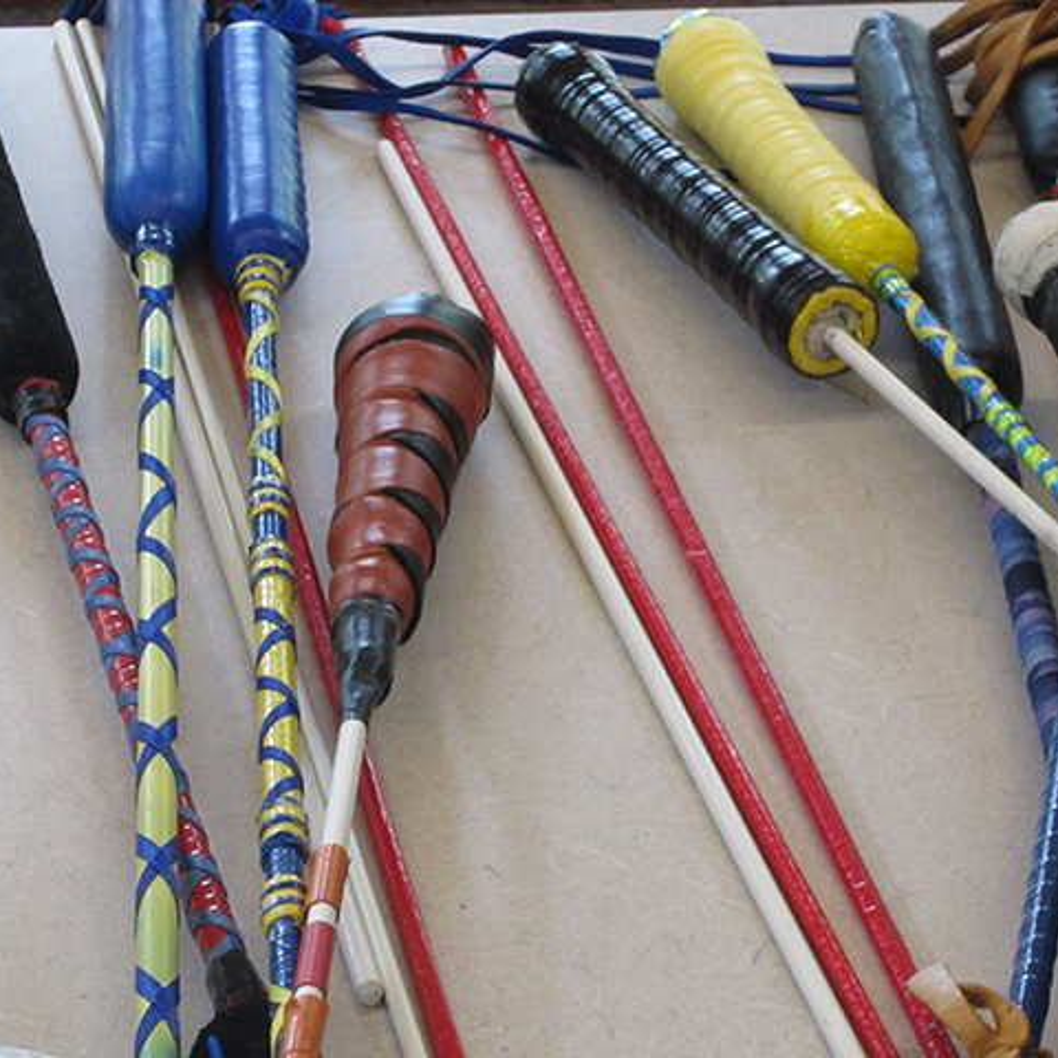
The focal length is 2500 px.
the coiled leather grip at (402, 444) or the blue cylindrical handle at (254, 150) in front: The coiled leather grip
the glossy black grip at (935, 199) camera depth: 35.6 in
the yellow and blue beaded handle at (261, 278) depth value: 33.9 in
estimated depth of the beaded shaft at (276, 633): 29.3 in
pixel (794, 781) z distance from camera: 29.6 in
pixel (417, 501) z-depth: 30.1 in
camera-to-pixel (992, 869) distance: 29.1 in
pixel (920, 818) distance from lens: 29.6 in
